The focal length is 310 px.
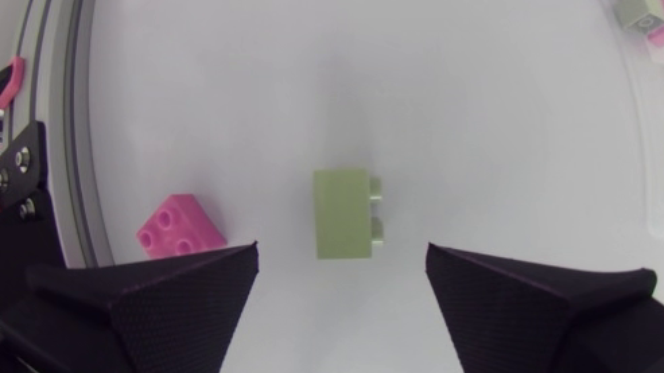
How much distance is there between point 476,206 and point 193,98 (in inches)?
5.86

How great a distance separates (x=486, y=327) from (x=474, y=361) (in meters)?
0.015

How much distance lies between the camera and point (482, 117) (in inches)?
5.08

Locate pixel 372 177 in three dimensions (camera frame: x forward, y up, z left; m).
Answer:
(0.134, 0.004, -0.018)

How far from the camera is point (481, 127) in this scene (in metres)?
0.129

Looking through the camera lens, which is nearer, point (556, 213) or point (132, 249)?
point (556, 213)

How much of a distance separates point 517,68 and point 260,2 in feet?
0.458

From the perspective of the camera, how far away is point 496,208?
129 millimetres

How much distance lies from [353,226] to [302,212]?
0.039 metres

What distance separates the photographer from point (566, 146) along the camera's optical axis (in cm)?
12.4

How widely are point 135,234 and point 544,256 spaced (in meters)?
0.219

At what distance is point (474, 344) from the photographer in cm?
7.5

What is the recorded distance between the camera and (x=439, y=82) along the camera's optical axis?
0.430 feet

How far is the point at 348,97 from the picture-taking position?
13.5 cm

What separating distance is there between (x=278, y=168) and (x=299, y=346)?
88mm

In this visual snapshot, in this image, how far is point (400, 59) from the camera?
5.23 inches

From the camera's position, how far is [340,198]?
105 mm

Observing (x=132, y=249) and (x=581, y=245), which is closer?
(x=581, y=245)

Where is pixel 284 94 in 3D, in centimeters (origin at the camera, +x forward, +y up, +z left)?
(13.8, 4.3, 2.2)

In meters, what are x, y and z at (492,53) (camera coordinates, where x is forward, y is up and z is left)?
(0.128, 0.067, -0.080)
